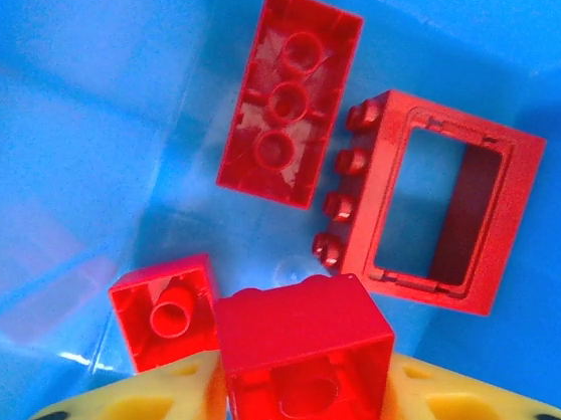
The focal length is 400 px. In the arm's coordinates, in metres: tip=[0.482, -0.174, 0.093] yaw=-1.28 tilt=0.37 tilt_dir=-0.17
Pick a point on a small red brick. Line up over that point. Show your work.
Small red brick: at (164, 310)
Spot straight below the gripper: (299, 374)
Offset right in the image ≈ -0.038 m
Offset up in the image ≈ 0.003 m
Image right, in the arm's axes = (cos(yaw), sin(yaw)) = (cos(-1.28), sin(-1.28)) = (0.287, -0.958)
Image up, in the arm's axes = (-sin(yaw), cos(yaw)) = (0.958, 0.287)
Move = offset right · image right + offset up · image up = -0.038 · (0.287, -0.958) + 0.003 · (0.958, 0.287) = (-0.008, 0.037) m
Goal = tip + move = (0.482, -0.174) + (-0.008, 0.037) = (0.474, -0.137) m
Distance to move = √((-0.008)² + 0.037²) = 0.038 m
Lined up before moving (within 0.02 m)? 0.038 ≥ 0.02, so no
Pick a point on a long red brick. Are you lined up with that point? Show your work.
Long red brick: at (290, 96)
Spot straight below the gripper: (299, 374)
Offset right in the image ≈ 0.004 m
Offset up in the image ≈ 0.073 m
Image right, in the arm's axes = (cos(yaw), sin(yaw)) = (cos(-1.28), sin(-1.28)) = (0.287, -0.958)
Image up, in the arm's axes = (-sin(yaw), cos(yaw)) = (0.958, 0.287)
Move = offset right · image right + offset up · image up = 0.004 · (0.287, -0.958) + 0.073 · (0.958, 0.287) = (0.071, 0.017) m
Goal = tip + move = (0.482, -0.174) + (0.071, 0.017) = (0.553, -0.157) m
Distance to move = √(0.071² + 0.017²) = 0.073 m
Lined up (within 0.02 m)? 0.073 ≥ 0.02, so no
